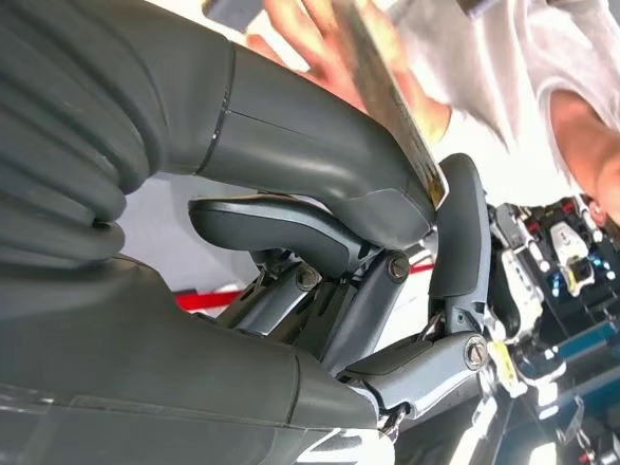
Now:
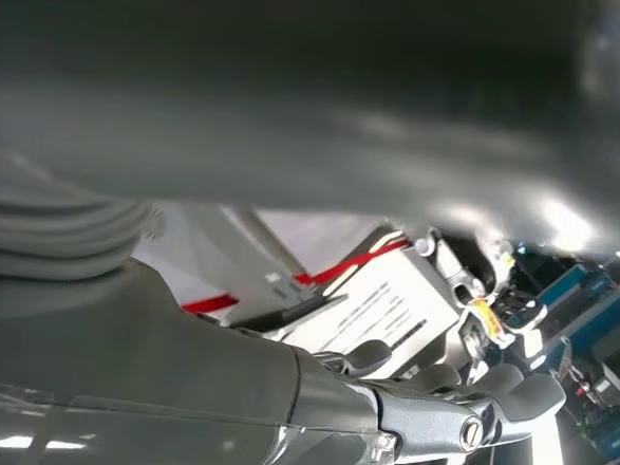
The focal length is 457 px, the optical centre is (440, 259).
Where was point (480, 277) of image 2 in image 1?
[503, 320]
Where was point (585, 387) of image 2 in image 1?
[590, 455]
